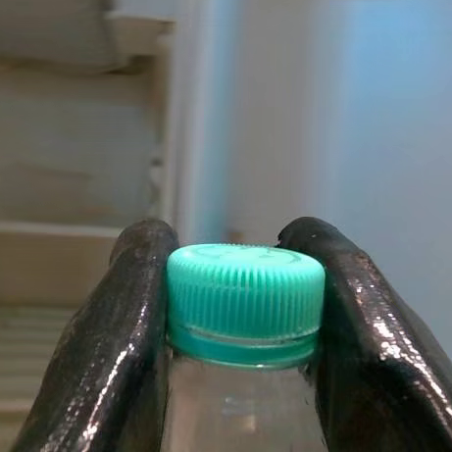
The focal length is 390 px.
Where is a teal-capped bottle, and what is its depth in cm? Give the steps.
Pixel: (244, 317)
Endpoints: (173, 348), (315, 348)
Span in pixels = 315 - 173 = 142 px
True span ≈ 2.5 cm
Distance = focal length * true span / span in pixels = 390 * 2.5 / 142 = 6.9 cm
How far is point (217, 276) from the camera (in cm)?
6.5
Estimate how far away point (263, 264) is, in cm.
6.6
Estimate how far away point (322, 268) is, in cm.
7.1
